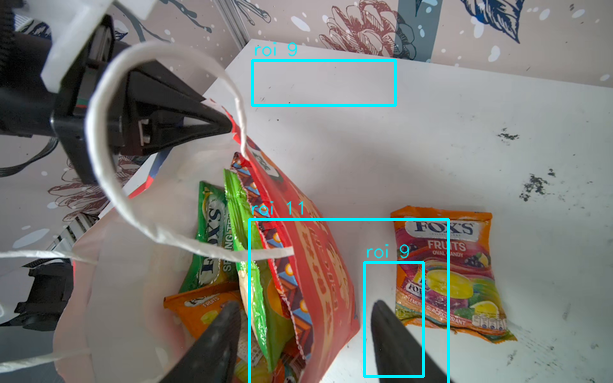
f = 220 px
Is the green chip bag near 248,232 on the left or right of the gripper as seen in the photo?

left

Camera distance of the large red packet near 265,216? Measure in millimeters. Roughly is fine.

158

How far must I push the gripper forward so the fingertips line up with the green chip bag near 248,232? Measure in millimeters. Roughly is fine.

91

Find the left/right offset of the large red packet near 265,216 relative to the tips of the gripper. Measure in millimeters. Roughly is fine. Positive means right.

-27

